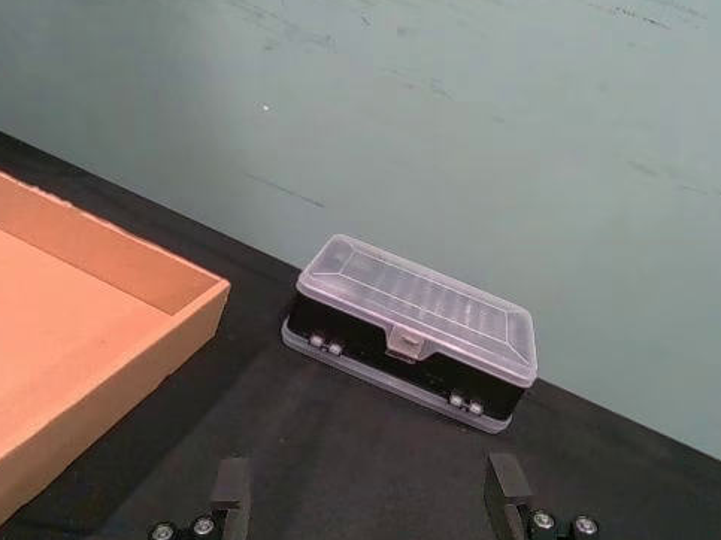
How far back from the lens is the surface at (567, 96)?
Roughly 61.8 centimetres.
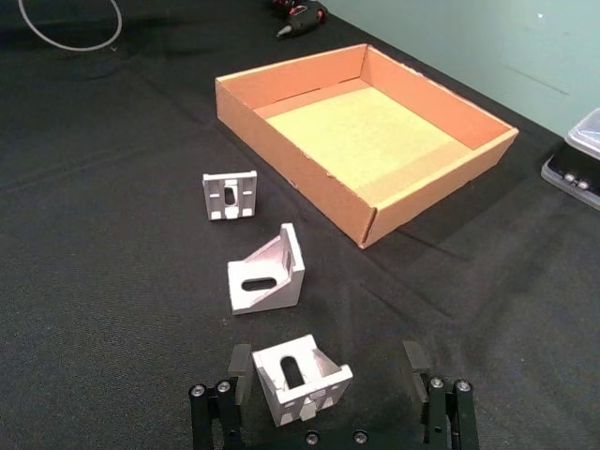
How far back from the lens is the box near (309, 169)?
Roughly 27.8 centimetres.
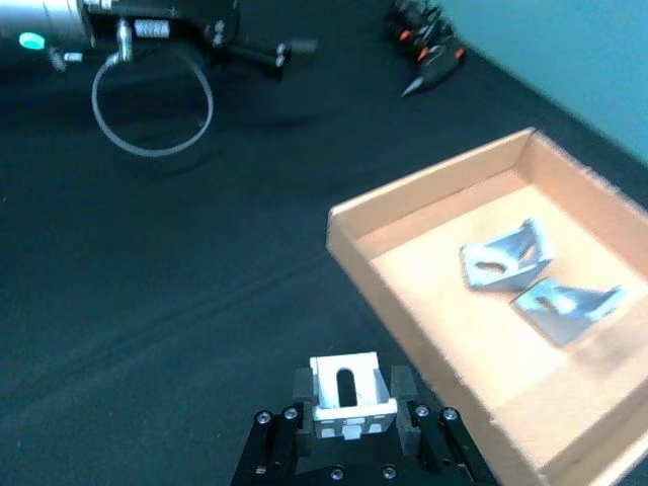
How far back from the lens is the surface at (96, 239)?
Roughly 28.4 centimetres.
